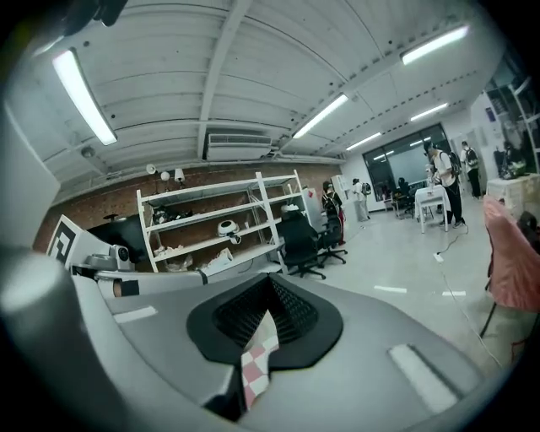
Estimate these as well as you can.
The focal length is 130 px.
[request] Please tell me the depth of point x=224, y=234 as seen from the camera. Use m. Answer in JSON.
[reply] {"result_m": 1.902}
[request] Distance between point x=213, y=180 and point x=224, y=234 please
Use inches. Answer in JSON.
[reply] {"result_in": 50.1}
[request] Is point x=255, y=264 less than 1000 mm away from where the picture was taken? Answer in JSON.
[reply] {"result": false}
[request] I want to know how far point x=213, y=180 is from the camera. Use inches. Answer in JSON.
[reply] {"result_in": 98.6}
